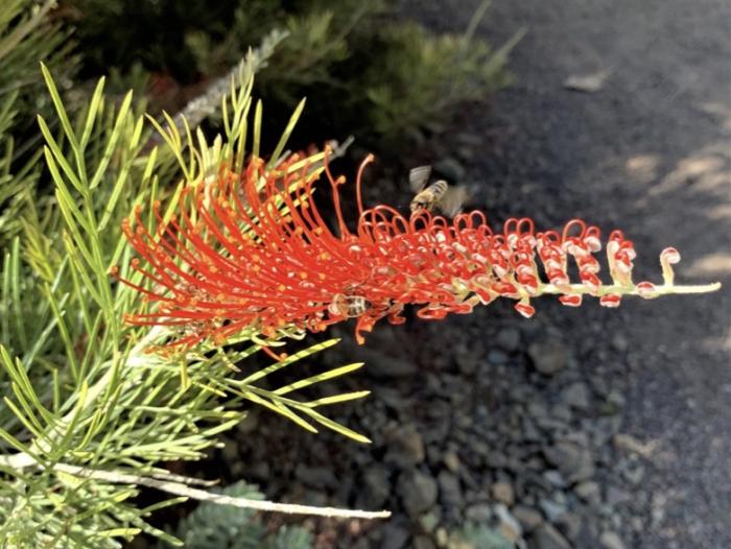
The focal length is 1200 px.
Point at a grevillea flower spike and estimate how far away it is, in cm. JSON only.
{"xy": [360, 268], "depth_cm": 33.9}
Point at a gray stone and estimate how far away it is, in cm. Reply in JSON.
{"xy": [570, 460], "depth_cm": 68.2}
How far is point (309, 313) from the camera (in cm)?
34.4
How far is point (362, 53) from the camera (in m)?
0.74
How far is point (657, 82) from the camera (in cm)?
95.7
